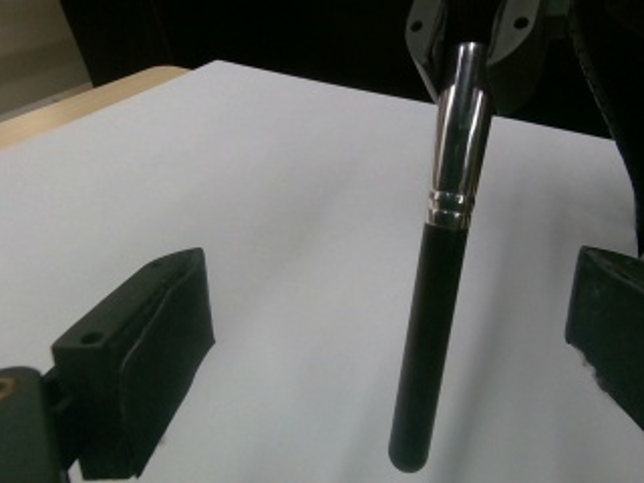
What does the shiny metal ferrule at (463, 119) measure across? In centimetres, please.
About 1.2 centimetres.

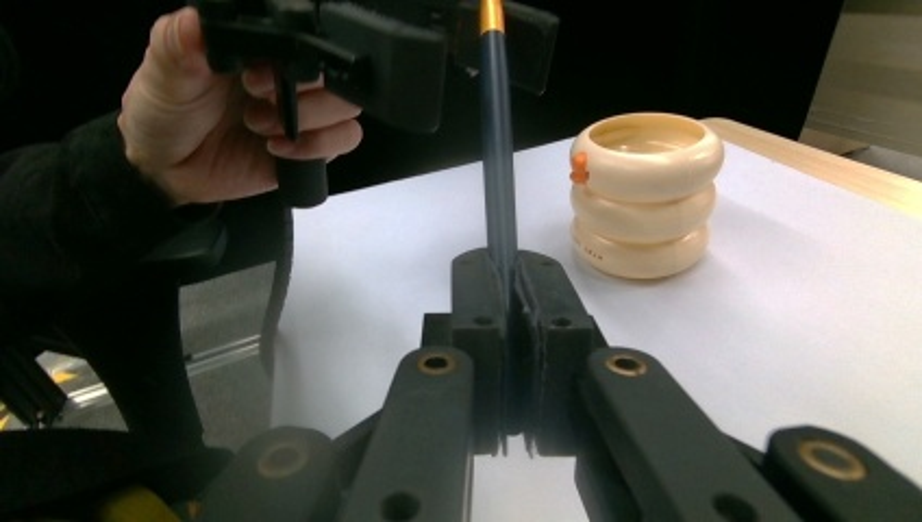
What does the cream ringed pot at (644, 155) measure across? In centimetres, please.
About 9.6 centimetres.

